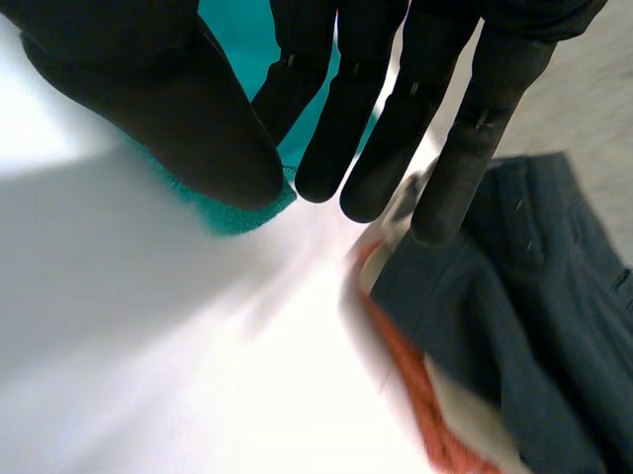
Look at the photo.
Comparing the point at 490,143 and the point at 261,396, the more distant object is the point at 261,396.
The scene depth at the point at 436,392 is 24 centimetres.
The point at 400,301 sits 22 centimetres from the camera.
Between the point at 186,300 and the point at 274,317, the one lying at greater depth is the point at 274,317.
In camera coordinates, the point at 582,310 has a depth of 19 centimetres.
In the real scene, the point at 436,392 and the point at 582,310 are separated by 10 centimetres, point to point.
